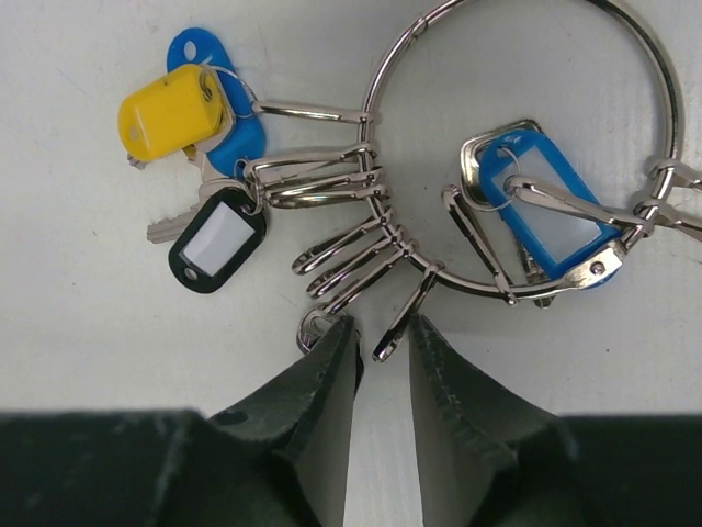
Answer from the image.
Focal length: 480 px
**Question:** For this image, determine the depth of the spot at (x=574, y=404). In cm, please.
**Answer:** About 13.8 centimeters from the camera.

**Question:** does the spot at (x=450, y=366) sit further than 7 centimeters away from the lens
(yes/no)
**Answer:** Yes

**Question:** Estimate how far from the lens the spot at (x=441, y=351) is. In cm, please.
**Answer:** It's roughly 10.7 centimeters from the lens.

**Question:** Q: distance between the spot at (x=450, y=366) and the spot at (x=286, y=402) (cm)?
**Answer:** Estimated: 3.6 centimeters.

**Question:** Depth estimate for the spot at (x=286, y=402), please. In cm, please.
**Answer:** 8.2 centimeters.

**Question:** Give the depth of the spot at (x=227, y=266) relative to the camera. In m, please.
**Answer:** Depth: 0.169 meters.

